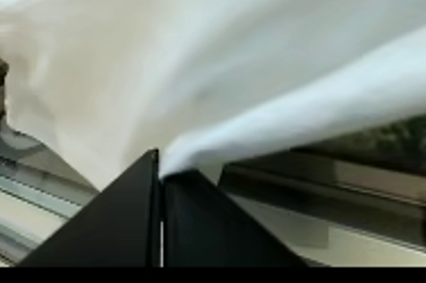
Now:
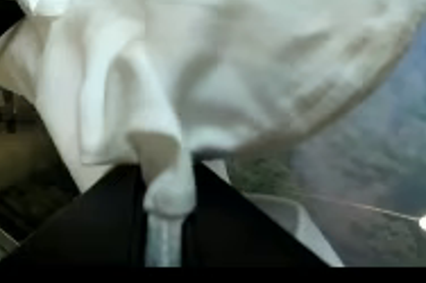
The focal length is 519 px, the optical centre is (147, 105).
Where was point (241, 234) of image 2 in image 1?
on the gripper
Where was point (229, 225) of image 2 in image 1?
on the gripper
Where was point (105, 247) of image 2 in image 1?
on the gripper
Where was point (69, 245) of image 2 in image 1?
on the gripper
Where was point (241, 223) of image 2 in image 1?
on the gripper
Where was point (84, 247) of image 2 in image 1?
on the gripper
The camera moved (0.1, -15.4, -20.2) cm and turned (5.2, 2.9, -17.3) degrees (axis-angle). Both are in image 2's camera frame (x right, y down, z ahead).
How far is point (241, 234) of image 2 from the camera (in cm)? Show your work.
Same point in image 1: it moves with the camera, so can't triangulate
Estimated depth ≈ 10.8 cm
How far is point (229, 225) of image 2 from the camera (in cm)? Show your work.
Same point in image 1: it moves with the camera, so can't triangulate
Estimated depth ≈ 11.3 cm
